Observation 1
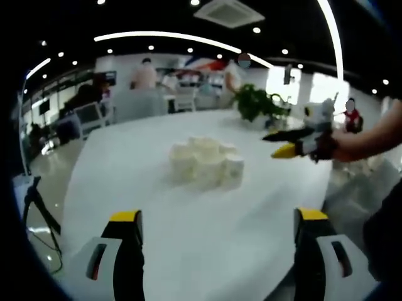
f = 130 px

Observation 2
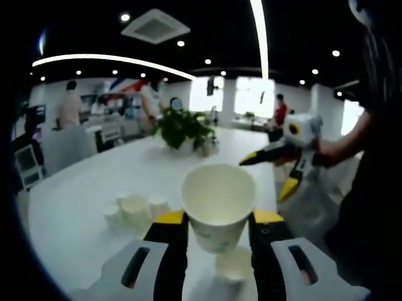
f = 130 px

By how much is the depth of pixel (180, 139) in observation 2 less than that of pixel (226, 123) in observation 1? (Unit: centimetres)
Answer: 16.8
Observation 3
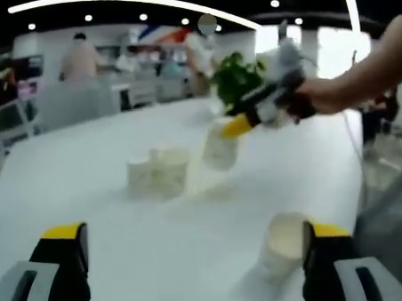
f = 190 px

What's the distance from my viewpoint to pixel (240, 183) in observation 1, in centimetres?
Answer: 37.5
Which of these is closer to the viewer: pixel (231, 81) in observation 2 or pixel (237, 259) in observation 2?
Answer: pixel (237, 259) in observation 2
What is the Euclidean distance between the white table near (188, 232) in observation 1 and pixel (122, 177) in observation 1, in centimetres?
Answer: 27.5
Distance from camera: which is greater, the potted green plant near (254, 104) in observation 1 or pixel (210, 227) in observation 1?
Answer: potted green plant near (254, 104) in observation 1
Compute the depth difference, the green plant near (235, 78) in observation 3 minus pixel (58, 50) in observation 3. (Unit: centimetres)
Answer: -245.2
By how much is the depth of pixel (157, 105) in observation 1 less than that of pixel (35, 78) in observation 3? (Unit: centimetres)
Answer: 79.5
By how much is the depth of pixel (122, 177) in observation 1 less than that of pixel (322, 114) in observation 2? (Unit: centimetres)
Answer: 300.5
